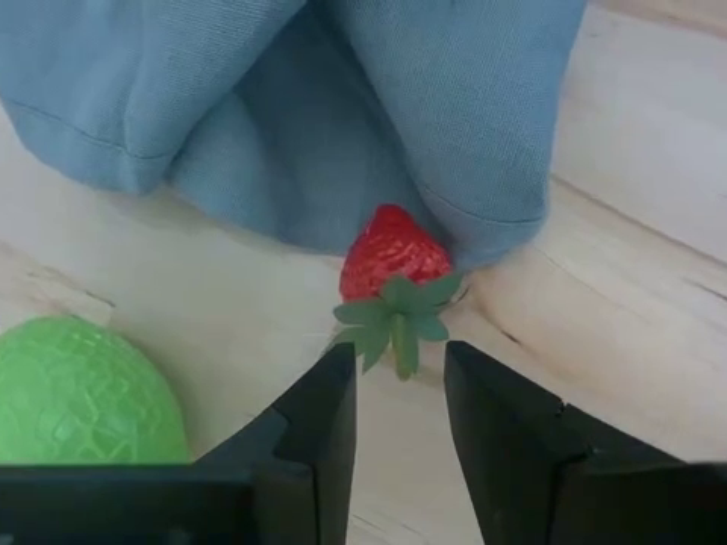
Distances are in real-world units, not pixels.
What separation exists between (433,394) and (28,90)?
15.2 centimetres

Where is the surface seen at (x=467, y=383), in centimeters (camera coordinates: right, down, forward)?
(1.8, 2.0, 8.7)

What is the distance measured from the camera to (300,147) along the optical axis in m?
0.15

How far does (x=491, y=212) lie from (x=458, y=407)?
56 mm

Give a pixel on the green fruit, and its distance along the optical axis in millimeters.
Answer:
(73, 401), 121 millimeters

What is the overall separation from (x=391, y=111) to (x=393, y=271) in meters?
0.04

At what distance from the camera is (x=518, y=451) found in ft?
0.22

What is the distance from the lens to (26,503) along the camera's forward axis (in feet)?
0.11

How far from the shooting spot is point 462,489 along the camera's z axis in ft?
0.49

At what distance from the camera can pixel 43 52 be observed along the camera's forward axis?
13.8 cm

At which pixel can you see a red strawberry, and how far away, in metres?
(390,261), 0.131 metres

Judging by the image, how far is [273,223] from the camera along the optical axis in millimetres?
146

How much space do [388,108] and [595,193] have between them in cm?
7.2

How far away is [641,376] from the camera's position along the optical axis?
14.6 cm

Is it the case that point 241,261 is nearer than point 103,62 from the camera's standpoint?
No

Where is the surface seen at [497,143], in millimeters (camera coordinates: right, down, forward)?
(32, -31, 118)

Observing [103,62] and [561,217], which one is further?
[561,217]

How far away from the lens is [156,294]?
0.539 feet
